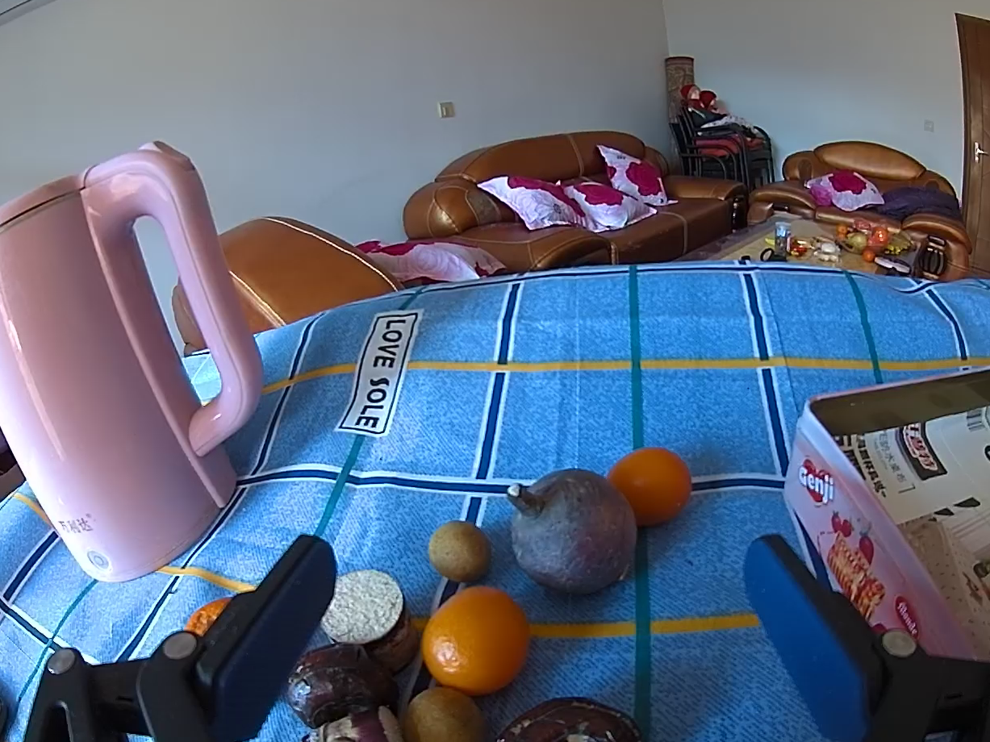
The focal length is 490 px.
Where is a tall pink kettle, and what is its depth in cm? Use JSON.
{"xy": [137, 438], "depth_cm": 19.4}
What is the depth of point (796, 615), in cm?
7.7
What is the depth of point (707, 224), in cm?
259.1
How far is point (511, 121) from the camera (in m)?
2.590
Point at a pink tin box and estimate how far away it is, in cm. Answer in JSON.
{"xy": [908, 438], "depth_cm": 21.2}
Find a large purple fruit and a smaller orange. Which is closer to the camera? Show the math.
Large purple fruit: pixel (572, 525), depth ≈ 16.6 cm
Smaller orange: pixel (653, 478), depth ≈ 19.9 cm
Comparison: 16.6 < 19.9
Closer to the camera: large purple fruit
